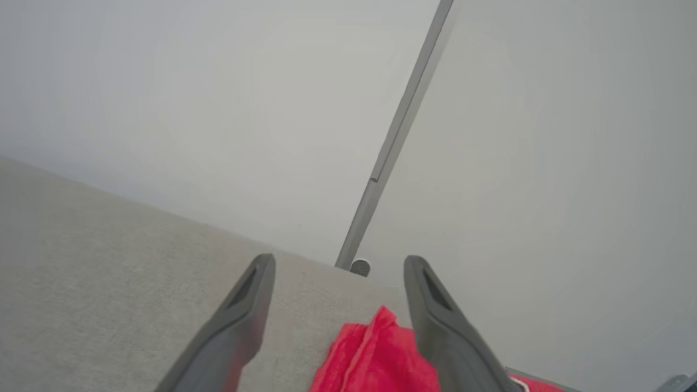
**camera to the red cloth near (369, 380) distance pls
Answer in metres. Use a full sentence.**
The red cloth near (369, 380) has a depth from the camera of 0.273 m.

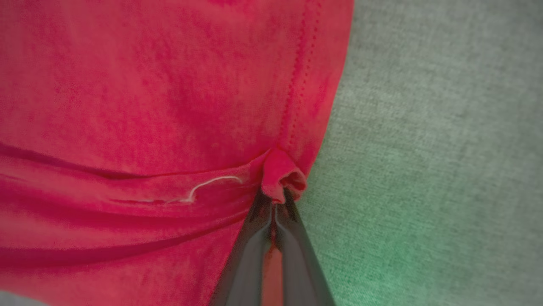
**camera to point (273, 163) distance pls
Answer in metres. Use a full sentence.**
Point (273, 163) has a depth from the camera of 0.079 m.

